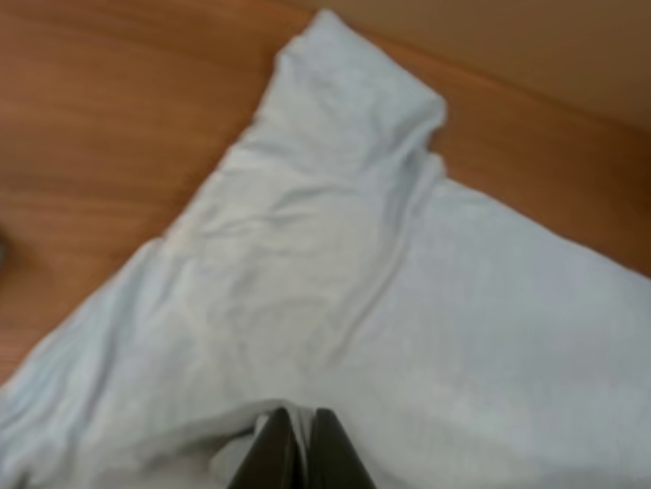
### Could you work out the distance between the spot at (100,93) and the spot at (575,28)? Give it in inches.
18.2 inches or so.

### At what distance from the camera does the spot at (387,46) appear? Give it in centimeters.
Around 53.4 centimeters.

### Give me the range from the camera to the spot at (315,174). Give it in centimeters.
The camera is 43.3 centimeters from the spot at (315,174).

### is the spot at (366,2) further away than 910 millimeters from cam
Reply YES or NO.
NO

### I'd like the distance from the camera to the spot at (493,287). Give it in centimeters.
48.2 centimeters.

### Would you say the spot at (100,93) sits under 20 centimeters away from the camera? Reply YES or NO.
NO

